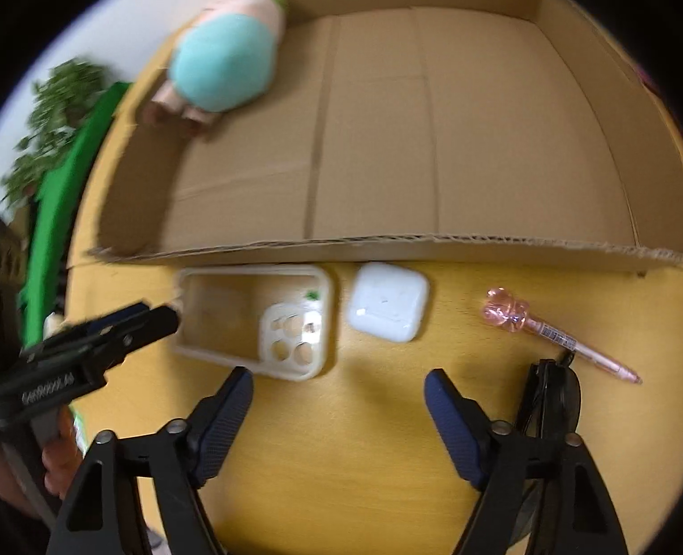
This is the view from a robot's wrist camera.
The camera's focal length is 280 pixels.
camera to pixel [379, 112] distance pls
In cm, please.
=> 18.1 centimetres
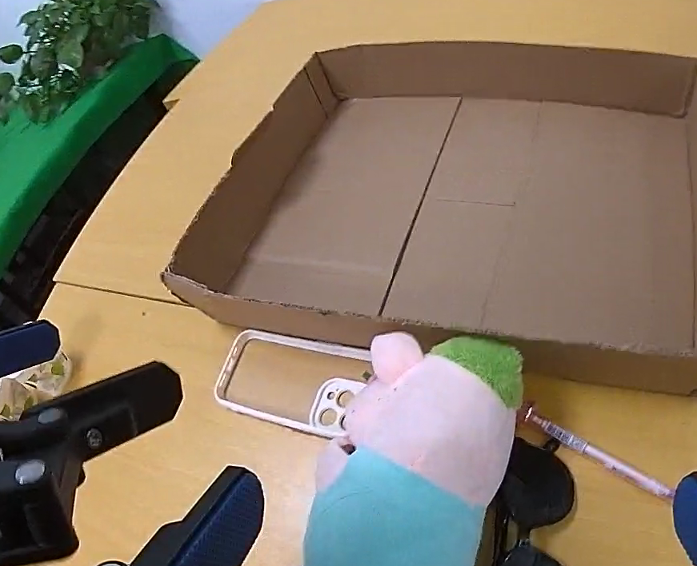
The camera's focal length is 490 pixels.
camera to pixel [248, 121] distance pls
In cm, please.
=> 66.5 centimetres
